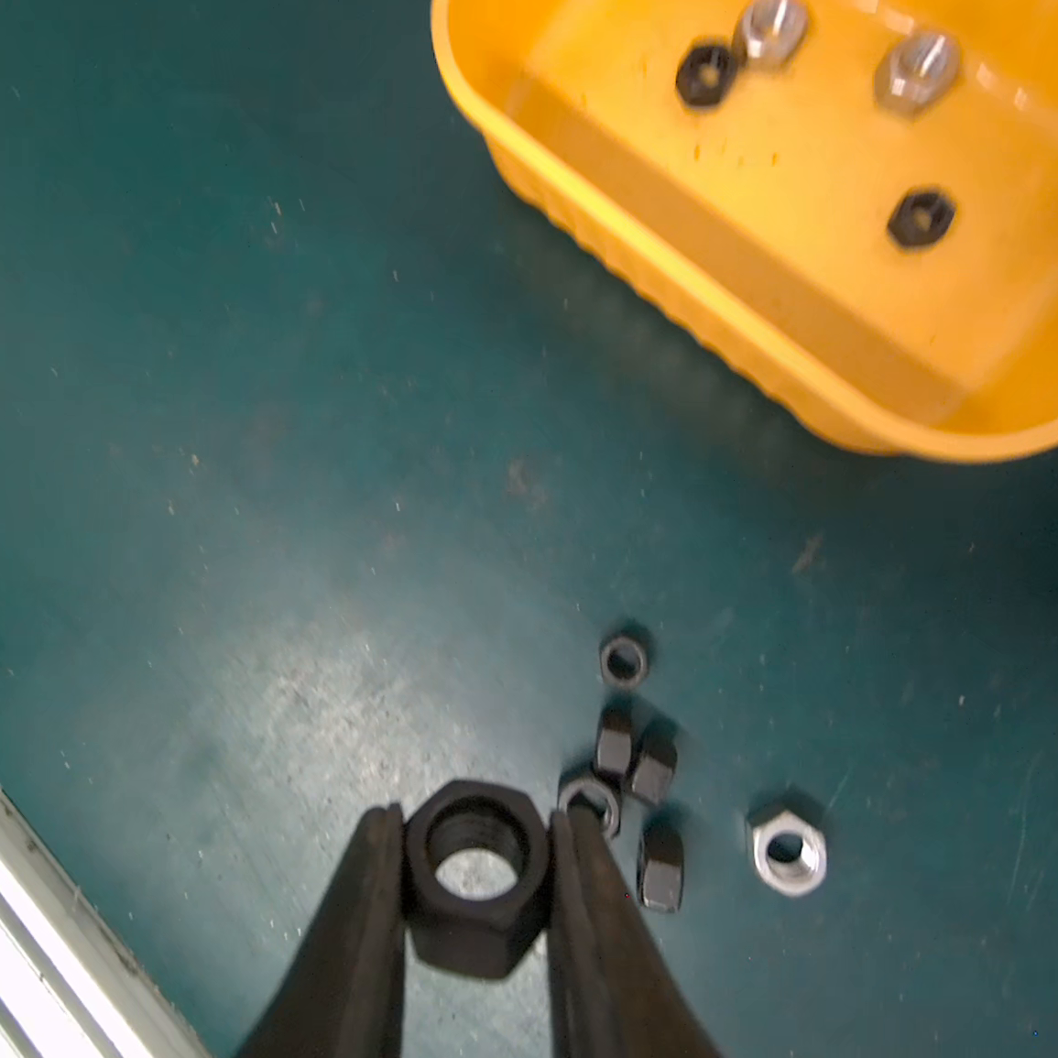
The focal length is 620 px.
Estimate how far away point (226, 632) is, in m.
0.279
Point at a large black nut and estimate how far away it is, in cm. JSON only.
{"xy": [479, 943], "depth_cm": 7.9}
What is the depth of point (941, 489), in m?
0.232
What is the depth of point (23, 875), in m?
0.282
